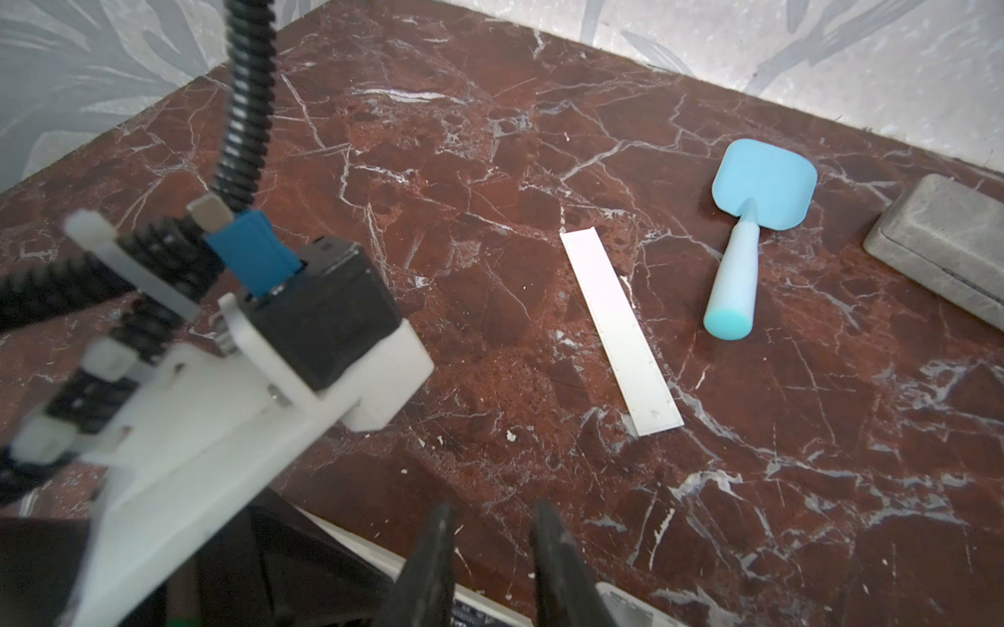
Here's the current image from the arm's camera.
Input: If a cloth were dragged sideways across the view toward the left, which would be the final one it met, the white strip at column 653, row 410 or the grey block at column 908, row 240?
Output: The white strip.
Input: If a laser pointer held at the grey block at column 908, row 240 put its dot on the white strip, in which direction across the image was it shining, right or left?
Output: Left.
